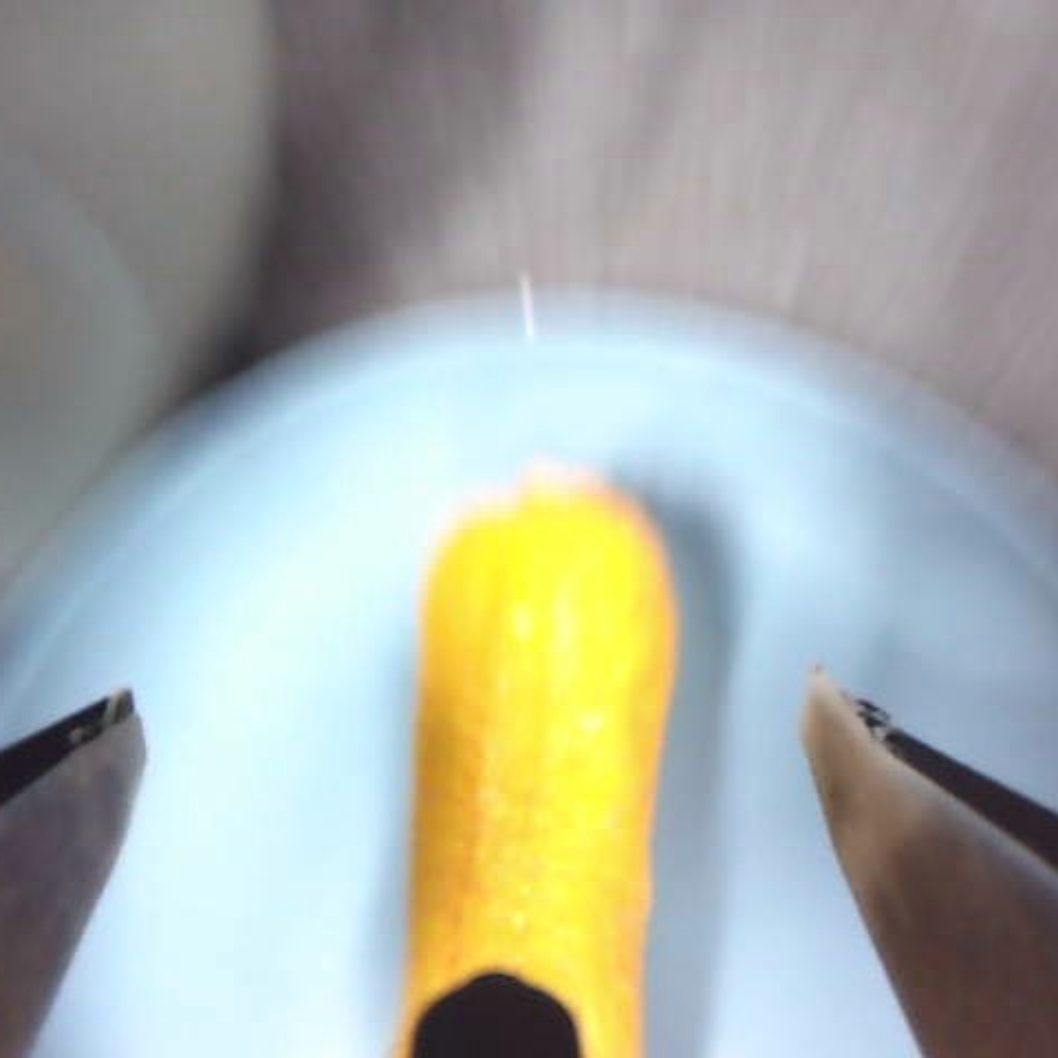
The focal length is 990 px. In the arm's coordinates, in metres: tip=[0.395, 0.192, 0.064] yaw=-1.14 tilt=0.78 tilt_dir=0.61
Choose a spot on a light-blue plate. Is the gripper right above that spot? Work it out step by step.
Light-blue plate: pixel (851, 527)
Going straight down, the gripper lands at: (487, 727)
Gap right in the image ≈ 0.059 m
Gap up in the image ≈ 0.037 m
Image right, in the arm's axes = (cos(yaw), sin(yaw)) = (cos(-1.14), sin(-1.14)) = (0.418, -0.909)
Image up, in the arm's axes = (-sin(yaw), cos(yaw)) = (0.909, 0.418)
Move = gap right * image right + gap up * image up = 0.059 * (0.418, -0.909) + 0.037 * (0.909, 0.418) = (0.058, -0.038) m
Target = tip + move = (0.395, 0.192) + (0.058, -0.038) = (0.453, 0.154) m
Distance to move = sqrt(0.058^2 + (-0.038)^2) = 0.069 m
Lined up (within 0.02 m)? 0.069 >= 0.02, so no
